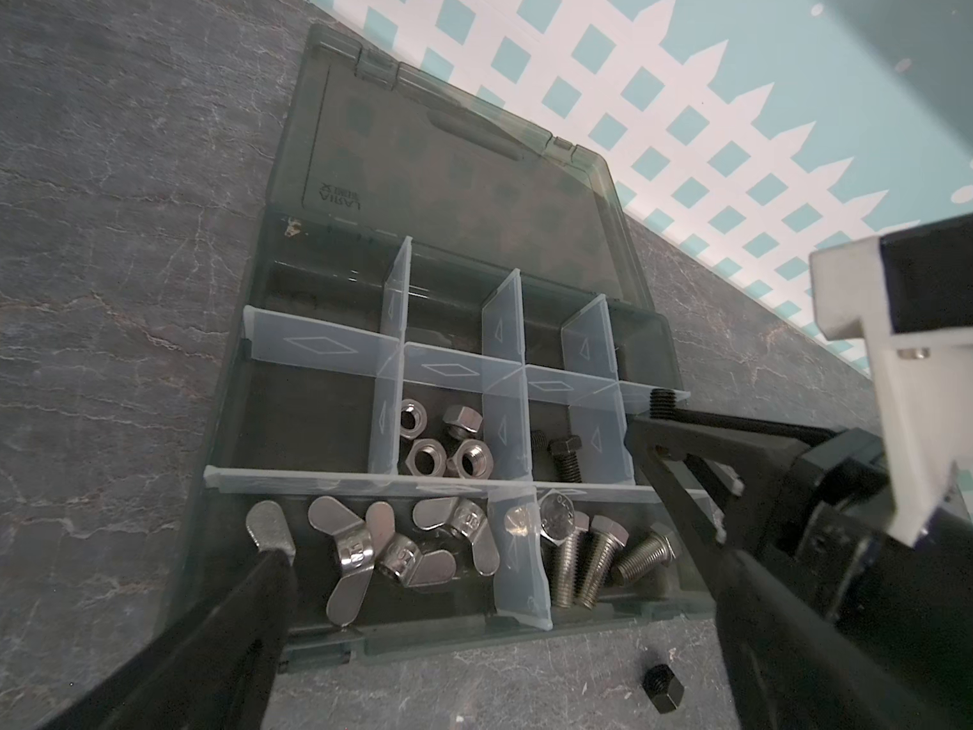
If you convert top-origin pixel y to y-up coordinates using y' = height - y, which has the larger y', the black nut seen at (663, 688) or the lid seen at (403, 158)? The lid
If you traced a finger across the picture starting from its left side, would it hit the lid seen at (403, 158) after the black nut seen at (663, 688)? No
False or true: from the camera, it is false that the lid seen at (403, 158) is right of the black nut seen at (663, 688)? True
